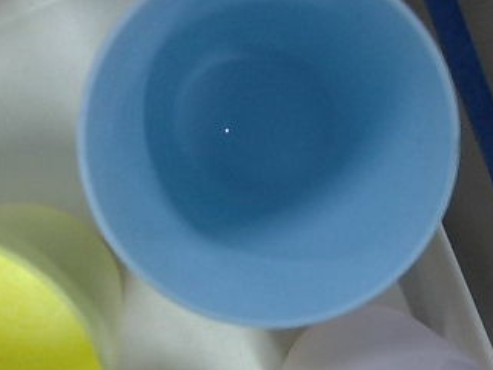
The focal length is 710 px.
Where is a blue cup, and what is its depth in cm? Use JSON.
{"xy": [271, 122], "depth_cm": 21.6}
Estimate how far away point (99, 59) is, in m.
0.14
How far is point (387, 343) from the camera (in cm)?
19.7
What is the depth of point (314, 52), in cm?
19.8
